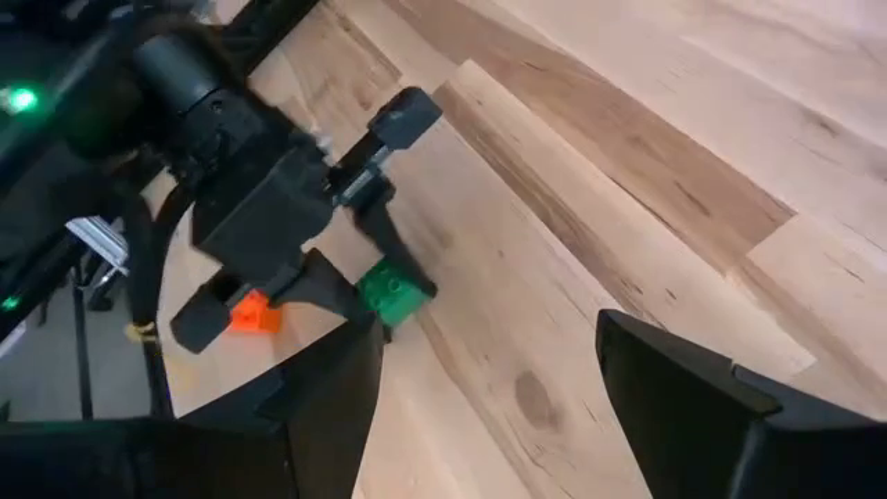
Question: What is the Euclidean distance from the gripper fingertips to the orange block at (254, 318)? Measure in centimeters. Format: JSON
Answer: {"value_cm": 27.4}

